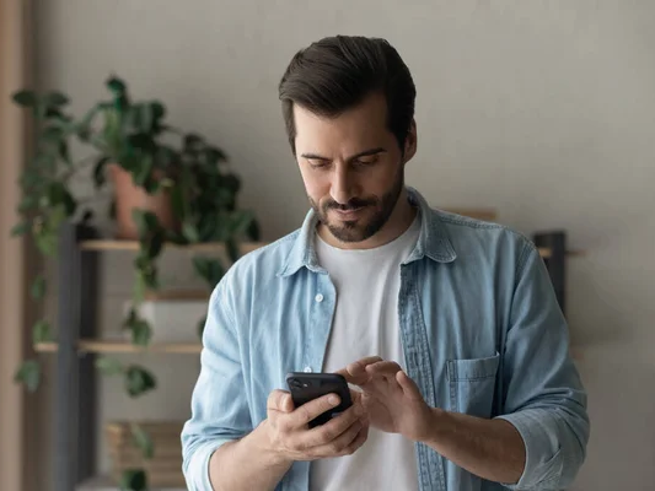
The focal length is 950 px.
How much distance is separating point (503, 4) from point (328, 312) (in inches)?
71.5

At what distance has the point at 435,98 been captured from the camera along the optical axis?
2.88m

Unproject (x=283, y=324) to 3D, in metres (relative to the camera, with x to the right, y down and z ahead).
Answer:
(-0.06, 0.11, 1.37)

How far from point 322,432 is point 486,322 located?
0.30 m

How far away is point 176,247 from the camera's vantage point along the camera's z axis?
2586 mm

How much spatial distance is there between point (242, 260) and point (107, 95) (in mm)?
1625

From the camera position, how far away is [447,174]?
2888 mm

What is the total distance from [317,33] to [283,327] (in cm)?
169

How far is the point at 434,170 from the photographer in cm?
289

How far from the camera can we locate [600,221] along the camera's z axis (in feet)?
9.52

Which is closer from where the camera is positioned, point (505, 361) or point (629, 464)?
point (505, 361)

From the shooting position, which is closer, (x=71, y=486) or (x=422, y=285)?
(x=422, y=285)

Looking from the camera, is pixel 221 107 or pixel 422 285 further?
pixel 221 107

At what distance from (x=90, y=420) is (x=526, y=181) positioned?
4.92 feet

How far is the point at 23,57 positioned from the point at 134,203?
0.59 m

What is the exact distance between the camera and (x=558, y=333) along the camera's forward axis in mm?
1293

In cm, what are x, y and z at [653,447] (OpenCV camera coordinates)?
(100, 62, 291)

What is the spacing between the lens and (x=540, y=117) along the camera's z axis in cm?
289

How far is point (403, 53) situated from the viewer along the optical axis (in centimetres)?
288

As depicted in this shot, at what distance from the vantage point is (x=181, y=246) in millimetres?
2574

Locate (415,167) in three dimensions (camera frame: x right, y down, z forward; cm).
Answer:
(27, -24, 289)
